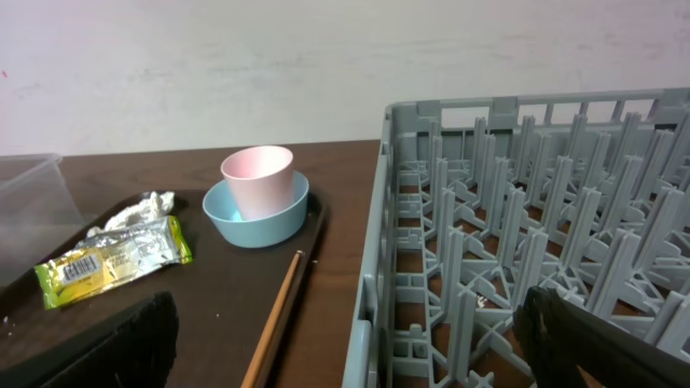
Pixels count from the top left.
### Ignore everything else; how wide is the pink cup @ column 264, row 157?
roughly 66 millimeters

